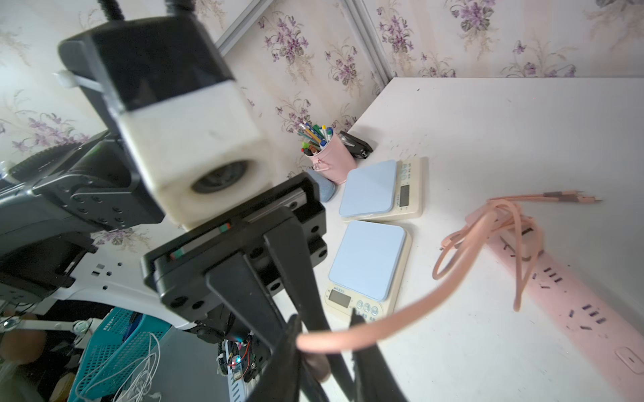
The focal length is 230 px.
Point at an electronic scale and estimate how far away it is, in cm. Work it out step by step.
Position in the image: (370, 261)
Edges: (333, 263), (400, 281)
Apparent size = √((400 - 333)² + (281 - 263)²) = 69 px
True size ≈ 12.7 cm
Depth = focal length · true size / apparent size = 230 · 12.7 / 69 = 42.3 cm
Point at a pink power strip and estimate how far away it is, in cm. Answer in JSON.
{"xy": [575, 295], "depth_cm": 25.2}
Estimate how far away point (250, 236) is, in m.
0.108
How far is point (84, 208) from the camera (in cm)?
19.3
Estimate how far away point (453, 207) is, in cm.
39.4
